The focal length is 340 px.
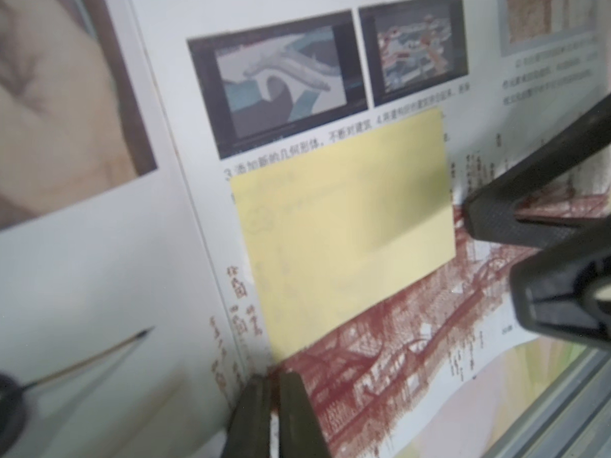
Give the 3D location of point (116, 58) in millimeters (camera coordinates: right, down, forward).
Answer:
(-37, -31, 62)

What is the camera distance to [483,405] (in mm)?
164

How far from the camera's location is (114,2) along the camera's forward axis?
0.060 meters

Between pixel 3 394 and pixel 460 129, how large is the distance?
0.450 feet

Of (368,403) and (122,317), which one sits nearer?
(122,317)

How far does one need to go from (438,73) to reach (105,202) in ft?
0.331

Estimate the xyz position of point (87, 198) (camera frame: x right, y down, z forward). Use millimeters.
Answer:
(-43, -6, 64)

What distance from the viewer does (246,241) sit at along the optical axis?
0.278ft

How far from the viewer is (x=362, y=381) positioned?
0.117 metres

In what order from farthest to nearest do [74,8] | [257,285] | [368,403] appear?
1. [368,403]
2. [257,285]
3. [74,8]

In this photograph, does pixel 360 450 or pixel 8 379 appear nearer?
pixel 8 379

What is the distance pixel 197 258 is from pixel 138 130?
0.030 m

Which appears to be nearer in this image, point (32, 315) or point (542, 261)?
point (32, 315)

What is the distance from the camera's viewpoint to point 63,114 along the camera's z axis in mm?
59

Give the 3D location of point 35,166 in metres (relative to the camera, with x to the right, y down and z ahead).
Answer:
(-0.050, -0.011, 0.058)

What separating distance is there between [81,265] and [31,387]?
0.024 m

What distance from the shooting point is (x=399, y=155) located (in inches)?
4.18

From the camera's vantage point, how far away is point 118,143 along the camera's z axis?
0.065 meters

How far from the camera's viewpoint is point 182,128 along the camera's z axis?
71 mm

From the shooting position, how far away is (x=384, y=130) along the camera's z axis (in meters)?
0.101

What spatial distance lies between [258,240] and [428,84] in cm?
7.0

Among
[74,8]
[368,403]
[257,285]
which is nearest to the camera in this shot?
[74,8]

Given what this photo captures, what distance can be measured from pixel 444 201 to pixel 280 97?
0.231 feet
